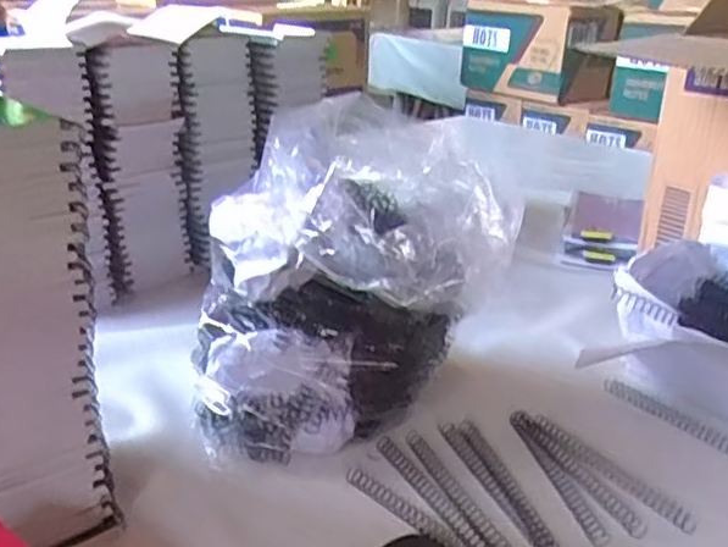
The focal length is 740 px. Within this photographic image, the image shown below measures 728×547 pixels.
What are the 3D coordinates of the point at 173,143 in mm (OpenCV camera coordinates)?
(-215, -146, 832)

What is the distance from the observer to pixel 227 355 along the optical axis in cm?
56.9

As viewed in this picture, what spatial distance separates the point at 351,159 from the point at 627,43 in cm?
163.8

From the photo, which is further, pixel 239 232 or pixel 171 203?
pixel 171 203

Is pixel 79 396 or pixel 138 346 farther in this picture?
pixel 138 346

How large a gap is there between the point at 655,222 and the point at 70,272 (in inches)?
23.91

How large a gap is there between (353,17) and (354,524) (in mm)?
1756

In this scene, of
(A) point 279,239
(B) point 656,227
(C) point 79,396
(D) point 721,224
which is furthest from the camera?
(B) point 656,227

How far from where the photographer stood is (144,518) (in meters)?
0.505

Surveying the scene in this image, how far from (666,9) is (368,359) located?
5.478ft

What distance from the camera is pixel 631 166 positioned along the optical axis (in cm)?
140.2

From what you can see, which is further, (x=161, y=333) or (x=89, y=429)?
(x=161, y=333)

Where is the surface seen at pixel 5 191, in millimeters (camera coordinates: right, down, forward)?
(-191, -44, 390)

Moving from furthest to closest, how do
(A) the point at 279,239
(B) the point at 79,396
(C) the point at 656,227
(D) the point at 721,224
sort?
(C) the point at 656,227 → (D) the point at 721,224 → (A) the point at 279,239 → (B) the point at 79,396

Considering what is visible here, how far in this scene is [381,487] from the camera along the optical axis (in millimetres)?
539

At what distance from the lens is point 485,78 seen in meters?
2.269

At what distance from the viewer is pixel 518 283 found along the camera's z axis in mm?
856

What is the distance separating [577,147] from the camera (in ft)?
4.824

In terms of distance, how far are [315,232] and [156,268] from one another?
45.9cm

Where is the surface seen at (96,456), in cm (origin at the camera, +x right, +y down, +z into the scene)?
(-17.3, 11.8, 47.7)

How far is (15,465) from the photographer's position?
0.450 metres

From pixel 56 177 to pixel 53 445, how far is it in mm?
170

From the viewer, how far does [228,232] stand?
1.796 ft
